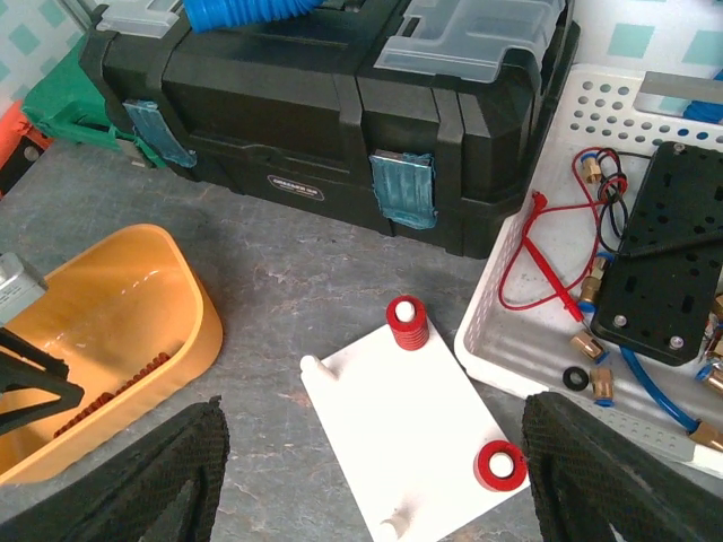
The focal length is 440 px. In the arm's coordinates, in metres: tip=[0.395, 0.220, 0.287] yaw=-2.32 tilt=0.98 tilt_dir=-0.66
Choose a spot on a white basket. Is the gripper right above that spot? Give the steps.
White basket: at (517, 352)
Where the gripper would land: (419, 485)
Error right in the image: about 0.086 m
Error up in the image: about 0.098 m
Image right, in the arm's axes = (cos(yaw), sin(yaw)) = (cos(-2.32), sin(-2.32)) = (-0.681, -0.732)
Image up, in the arm's axes = (-sin(yaw), cos(yaw)) = (0.732, -0.681)
Move = error right * image right + error up * image up = 0.086 * (-0.681, -0.732) + 0.098 * (0.732, -0.681) = (0.013, -0.130) m
New position = tip + move = (0.395, 0.220) + (0.013, -0.130) = (0.408, 0.090) m
Distance to move = sqrt(0.013^2 + (-0.130)^2) = 0.131 m
Lined up (within 0.02 m)? 0.131 >= 0.02, so no
